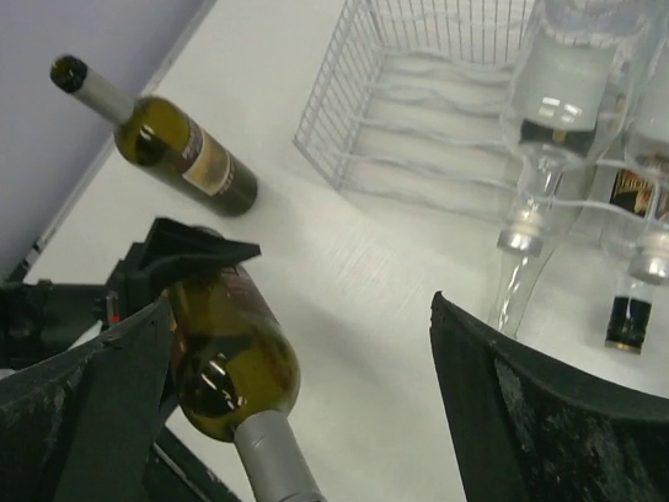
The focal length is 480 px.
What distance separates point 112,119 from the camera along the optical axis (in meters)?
0.416

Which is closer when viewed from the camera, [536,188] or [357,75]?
[536,188]

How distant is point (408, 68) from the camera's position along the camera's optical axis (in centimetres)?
60.7

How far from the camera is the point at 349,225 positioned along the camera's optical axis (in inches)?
22.92

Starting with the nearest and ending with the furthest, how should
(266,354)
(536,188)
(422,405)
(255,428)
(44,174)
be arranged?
(255,428) < (266,354) < (536,188) < (422,405) < (44,174)

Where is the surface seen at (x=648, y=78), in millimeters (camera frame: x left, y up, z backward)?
(-246, 135, -380)

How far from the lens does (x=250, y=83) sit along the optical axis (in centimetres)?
67.4

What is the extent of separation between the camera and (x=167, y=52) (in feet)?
2.549

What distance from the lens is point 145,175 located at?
2.257ft

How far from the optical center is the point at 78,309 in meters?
0.297

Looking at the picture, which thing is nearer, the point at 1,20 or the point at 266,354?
the point at 266,354

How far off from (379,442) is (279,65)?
0.500 meters

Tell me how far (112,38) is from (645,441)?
805mm

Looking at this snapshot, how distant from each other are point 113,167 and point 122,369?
26.77 inches

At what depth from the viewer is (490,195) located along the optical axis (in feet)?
1.785

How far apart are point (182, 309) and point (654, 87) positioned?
38.9 cm

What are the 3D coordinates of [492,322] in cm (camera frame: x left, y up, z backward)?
(-16.5, -7.5, -50.9)

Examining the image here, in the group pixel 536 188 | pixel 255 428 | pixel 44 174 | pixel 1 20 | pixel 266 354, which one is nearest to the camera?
pixel 255 428

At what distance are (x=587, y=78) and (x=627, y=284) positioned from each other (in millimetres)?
188

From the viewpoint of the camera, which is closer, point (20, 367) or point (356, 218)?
point (20, 367)

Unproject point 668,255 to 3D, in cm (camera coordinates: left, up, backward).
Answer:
(-23.4, -0.3, -34.3)

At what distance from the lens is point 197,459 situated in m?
0.570

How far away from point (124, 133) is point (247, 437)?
1.043 feet
